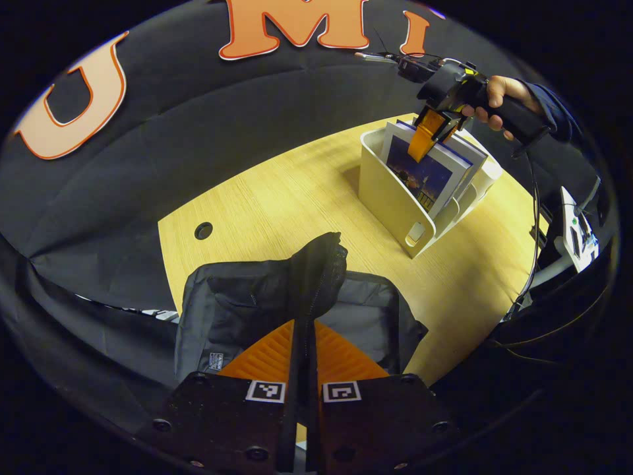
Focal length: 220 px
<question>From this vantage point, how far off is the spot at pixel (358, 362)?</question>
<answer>88 millimetres</answer>
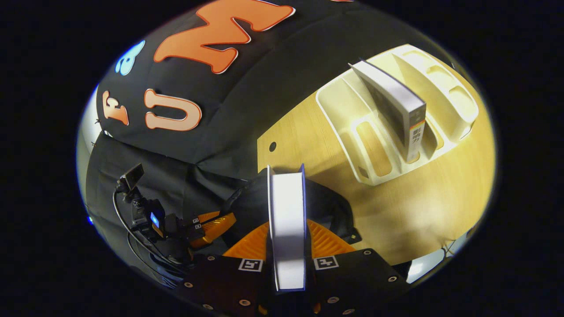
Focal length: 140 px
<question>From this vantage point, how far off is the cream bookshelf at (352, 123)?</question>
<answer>384 millimetres</answer>
